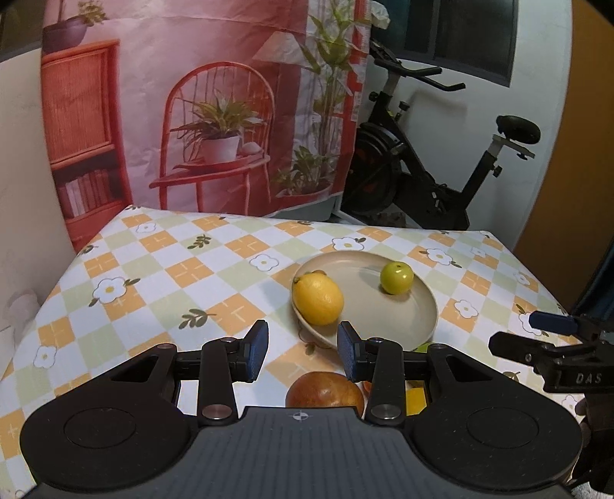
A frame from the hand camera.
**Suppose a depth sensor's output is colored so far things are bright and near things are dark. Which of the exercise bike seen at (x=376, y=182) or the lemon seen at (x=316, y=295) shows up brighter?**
The exercise bike.

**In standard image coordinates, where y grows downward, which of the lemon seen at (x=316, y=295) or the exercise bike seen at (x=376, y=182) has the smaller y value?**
The exercise bike.

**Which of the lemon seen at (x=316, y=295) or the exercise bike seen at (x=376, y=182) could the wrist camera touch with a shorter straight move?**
The lemon.

